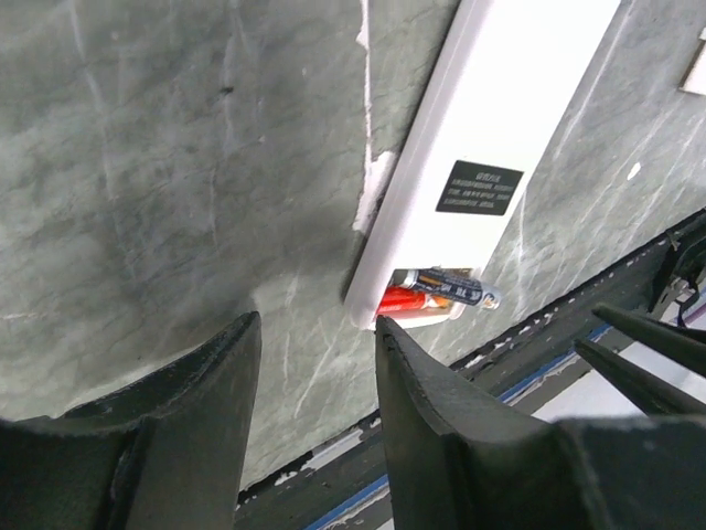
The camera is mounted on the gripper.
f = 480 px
What lateral offset do the fingertips have to make up to be aligned with the battery at (436, 282)?
It's 42 mm right.

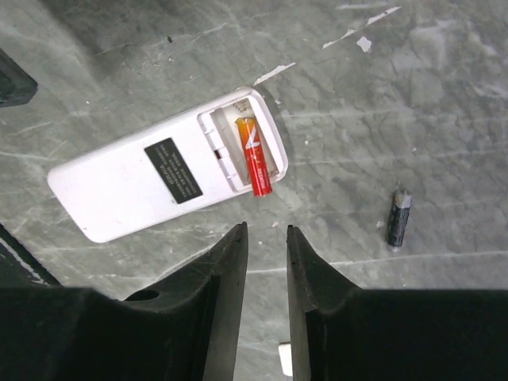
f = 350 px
What lateral offset do the fingertips have to make up to be aligned with the battery at (252, 150)?
It's 8 mm left.

